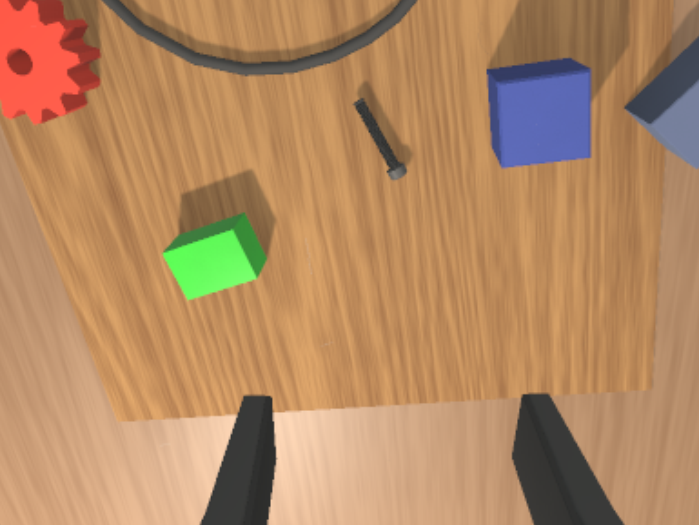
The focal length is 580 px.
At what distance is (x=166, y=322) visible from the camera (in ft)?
1.14

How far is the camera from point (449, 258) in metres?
0.31

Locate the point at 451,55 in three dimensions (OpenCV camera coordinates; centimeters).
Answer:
(4.7, -9.5, 26.4)

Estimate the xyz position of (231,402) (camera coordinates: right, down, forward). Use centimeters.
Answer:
(-7.4, 8.7, 36.9)

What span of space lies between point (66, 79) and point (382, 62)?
0.480 ft

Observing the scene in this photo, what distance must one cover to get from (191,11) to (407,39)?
0.10 m

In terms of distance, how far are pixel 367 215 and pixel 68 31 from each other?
165 mm

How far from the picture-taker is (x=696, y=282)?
304 millimetres

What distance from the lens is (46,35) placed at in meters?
0.26

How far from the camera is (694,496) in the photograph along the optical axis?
36.8cm

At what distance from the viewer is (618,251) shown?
299 mm

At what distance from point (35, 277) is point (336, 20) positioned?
229 millimetres

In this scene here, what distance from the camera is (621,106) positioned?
267mm

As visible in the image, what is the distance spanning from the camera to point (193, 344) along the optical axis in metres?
0.35
